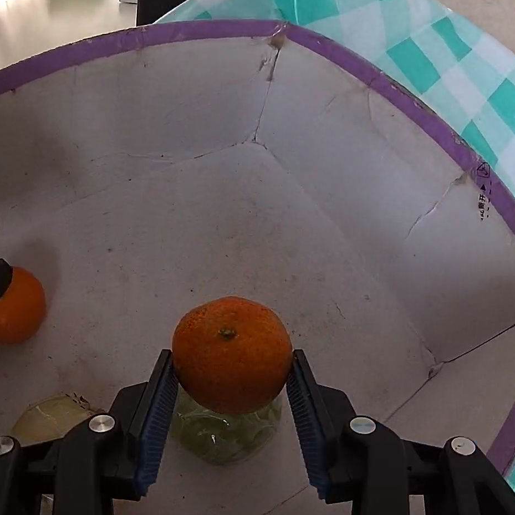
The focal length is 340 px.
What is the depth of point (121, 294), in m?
0.203
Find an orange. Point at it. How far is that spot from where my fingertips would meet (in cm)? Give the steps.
Where the fingertips would meet: pixel (234, 370), depth ≈ 12.9 cm
Orange: pixel (233, 350), depth ≈ 10.4 cm
Ahead = object depth − fingertip depth = 10.4 − 12.9 = -2.5 cm
Right of the fingertips ≈ -0.1 cm
Down from the fingertips ≈ -1.4 cm
Total distance = √(ahead² + right² + down²) = √((-2.5)² + (-0.1)² + (-1.4)²) = 2.9 cm
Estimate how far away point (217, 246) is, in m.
0.229
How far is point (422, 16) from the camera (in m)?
0.256
